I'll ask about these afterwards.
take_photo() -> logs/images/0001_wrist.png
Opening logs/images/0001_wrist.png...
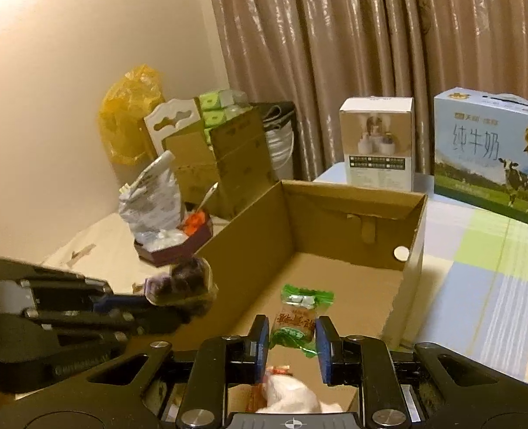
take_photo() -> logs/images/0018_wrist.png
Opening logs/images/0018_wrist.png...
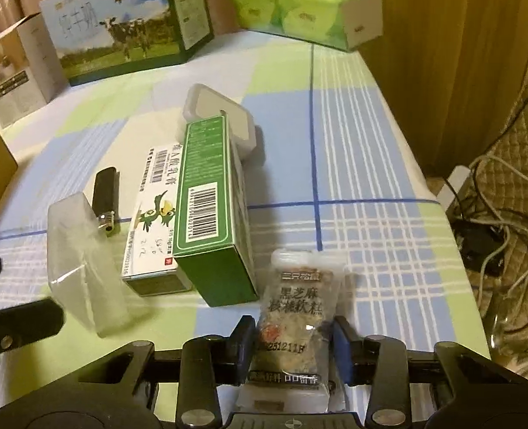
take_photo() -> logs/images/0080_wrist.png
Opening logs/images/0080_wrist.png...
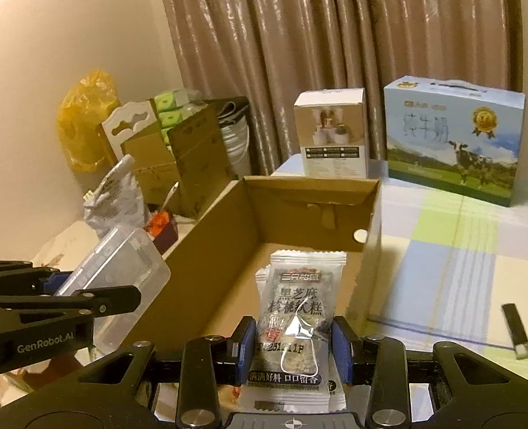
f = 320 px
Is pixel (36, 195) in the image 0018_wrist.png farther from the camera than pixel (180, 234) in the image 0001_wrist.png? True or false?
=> false
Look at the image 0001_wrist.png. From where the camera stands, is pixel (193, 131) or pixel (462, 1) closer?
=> pixel (462, 1)
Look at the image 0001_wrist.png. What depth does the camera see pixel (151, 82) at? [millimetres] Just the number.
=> 1491
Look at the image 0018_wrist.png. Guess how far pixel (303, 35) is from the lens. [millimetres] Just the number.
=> 450
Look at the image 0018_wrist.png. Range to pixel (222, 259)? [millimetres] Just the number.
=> 155
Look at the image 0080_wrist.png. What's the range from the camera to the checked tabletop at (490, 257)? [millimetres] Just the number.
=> 414
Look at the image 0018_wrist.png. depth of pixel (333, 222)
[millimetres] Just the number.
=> 218
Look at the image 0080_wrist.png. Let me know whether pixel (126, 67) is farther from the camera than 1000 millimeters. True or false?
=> true
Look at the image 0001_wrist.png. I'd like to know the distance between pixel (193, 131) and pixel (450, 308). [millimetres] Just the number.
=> 1343
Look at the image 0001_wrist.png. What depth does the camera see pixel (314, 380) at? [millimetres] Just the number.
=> 322
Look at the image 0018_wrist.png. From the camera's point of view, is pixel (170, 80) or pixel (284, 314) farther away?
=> pixel (170, 80)
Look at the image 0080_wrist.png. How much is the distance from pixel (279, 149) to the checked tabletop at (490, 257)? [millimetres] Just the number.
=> 1509
